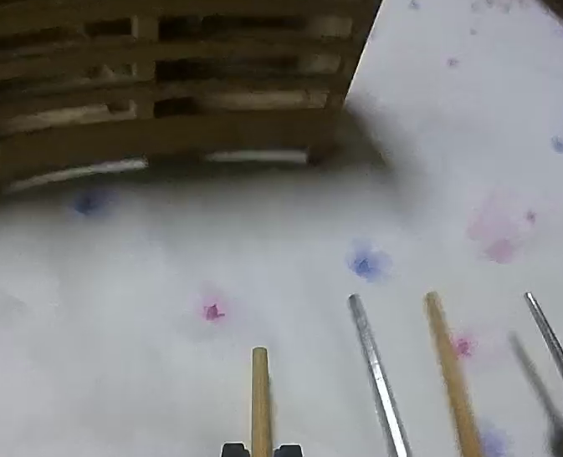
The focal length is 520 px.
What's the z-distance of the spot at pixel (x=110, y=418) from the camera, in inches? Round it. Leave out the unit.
5

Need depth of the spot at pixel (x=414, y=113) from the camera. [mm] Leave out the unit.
240

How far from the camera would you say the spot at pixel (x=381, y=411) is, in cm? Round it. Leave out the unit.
14

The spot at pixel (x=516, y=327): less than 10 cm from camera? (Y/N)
N

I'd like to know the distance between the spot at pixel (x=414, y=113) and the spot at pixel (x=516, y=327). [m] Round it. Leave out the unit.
0.12

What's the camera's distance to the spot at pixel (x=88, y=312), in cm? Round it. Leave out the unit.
14

